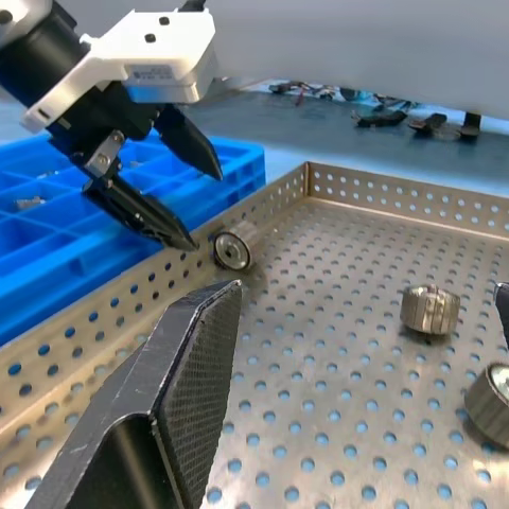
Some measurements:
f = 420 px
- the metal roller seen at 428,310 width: 3.4 cm
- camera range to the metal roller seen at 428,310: 25.3 cm
